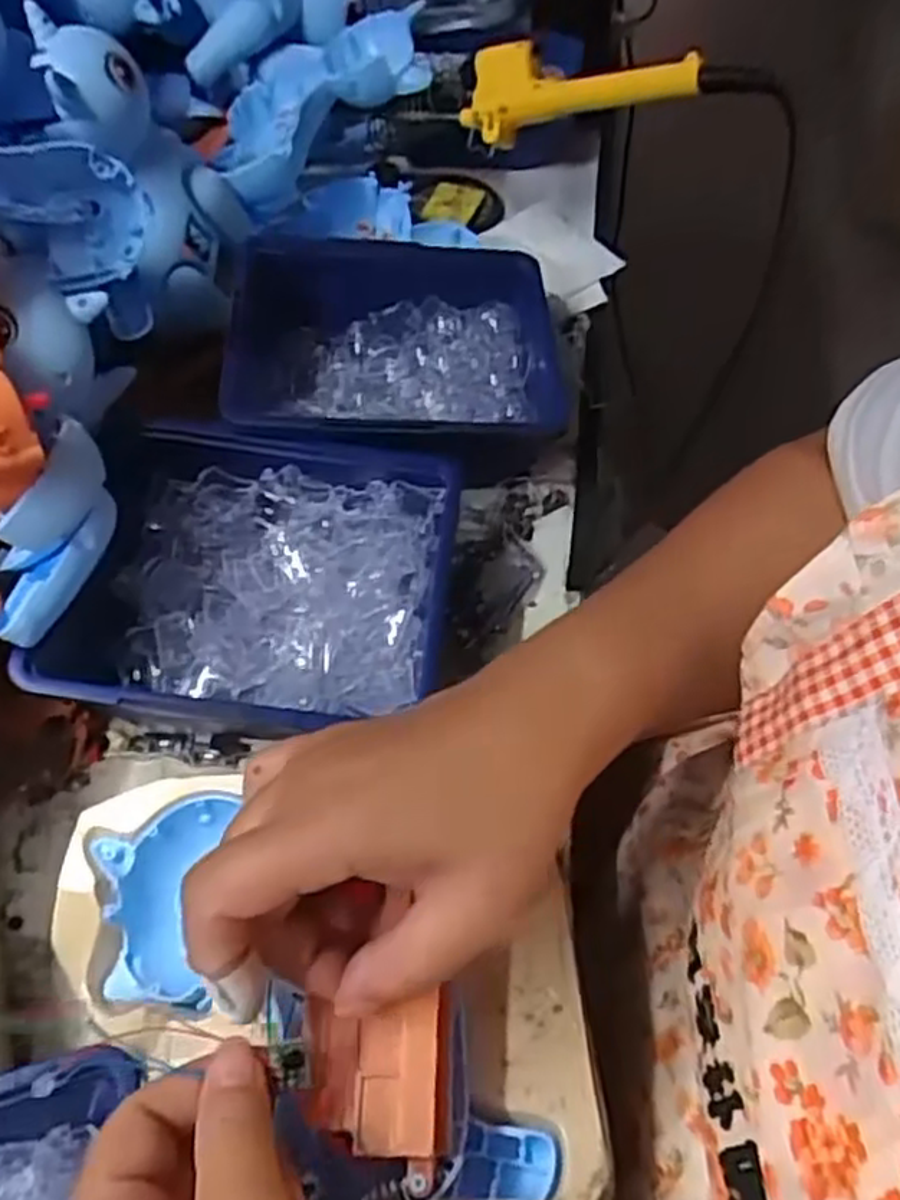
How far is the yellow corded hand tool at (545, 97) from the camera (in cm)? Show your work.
Opposite edges: (472, 130), (761, 71)
True size across the view ≈ 15.8 cm
Size in the image = √((761 − 472)² + (130 − 71)²) = 295 px
Focal length ≈ 900 px
Distance = focal length × true size / size in the image = 900 × 15.8 / 295 = 48.2 cm
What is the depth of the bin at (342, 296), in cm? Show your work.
Opposite edges: (226, 341), (560, 361)
True size across the view ≈ 18.0 cm
Size in the image = √((560 − 226)² + (361 − 341)²) = 335 px
Distance = focal length × true size / size in the image = 900 × 18.0 / 335 = 48.4 cm
